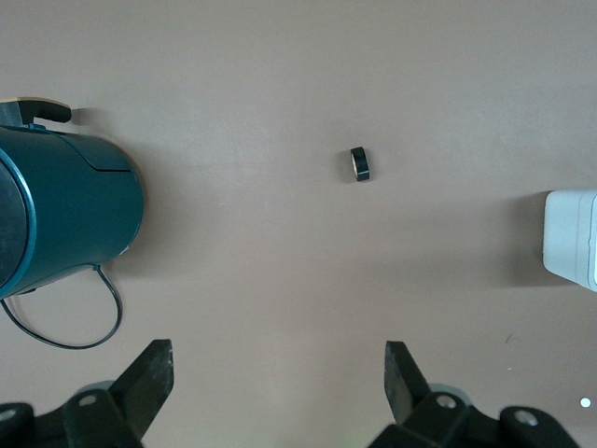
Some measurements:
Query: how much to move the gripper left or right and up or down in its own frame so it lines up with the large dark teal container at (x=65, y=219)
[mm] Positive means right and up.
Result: -277, 48
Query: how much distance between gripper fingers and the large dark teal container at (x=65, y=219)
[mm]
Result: 394
